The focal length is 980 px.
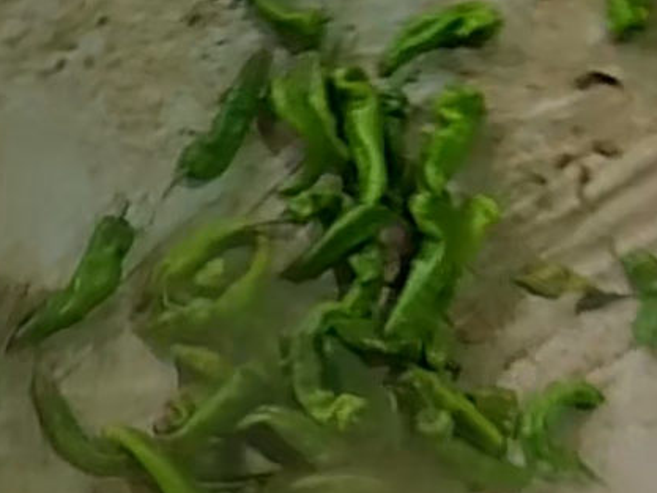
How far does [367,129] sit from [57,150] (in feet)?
1.259

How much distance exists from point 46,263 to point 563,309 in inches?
25.83

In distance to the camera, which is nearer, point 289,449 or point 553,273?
point 289,449

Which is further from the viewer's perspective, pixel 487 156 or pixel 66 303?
pixel 487 156

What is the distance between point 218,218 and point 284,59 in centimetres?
22.2

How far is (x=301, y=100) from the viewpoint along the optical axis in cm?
121.1

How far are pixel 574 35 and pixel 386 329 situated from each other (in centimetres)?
48.7

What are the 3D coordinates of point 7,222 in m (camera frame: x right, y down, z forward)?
(-0.394, -0.029, 1.165)

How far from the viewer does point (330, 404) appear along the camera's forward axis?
1153 millimetres

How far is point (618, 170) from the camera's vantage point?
131.4cm

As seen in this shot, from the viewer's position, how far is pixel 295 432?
1169mm

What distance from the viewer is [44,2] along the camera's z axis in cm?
118.9

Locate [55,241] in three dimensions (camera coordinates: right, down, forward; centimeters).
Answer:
(-33.4, -0.5, 117.3)

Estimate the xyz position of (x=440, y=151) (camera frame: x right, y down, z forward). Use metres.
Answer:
(0.136, -0.117, 1.229)

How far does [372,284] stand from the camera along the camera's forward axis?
1230mm

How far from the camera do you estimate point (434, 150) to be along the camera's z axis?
4.027ft

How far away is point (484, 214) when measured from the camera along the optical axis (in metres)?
1.250

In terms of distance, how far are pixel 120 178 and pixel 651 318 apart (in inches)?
27.36

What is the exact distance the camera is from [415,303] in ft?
3.938

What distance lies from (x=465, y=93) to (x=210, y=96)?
12.74 inches
